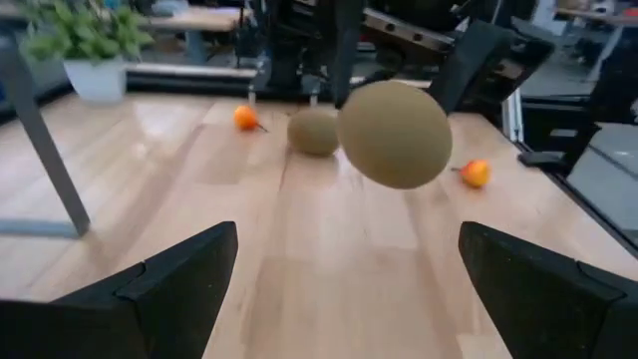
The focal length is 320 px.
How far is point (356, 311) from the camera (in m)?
0.231
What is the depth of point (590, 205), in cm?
36.3
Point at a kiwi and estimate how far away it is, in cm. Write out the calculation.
Position in the image: (393, 125)
Edges: (342, 107), (447, 160)
Size in pixels = √((447 − 342)² + (160 − 107)²) = 118 px
True size ≈ 5.8 cm
Depth = focal length × true size ÷ size in pixels = 320 × 5.8 ÷ 118 = 15.7 cm
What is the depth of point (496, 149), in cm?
47.4
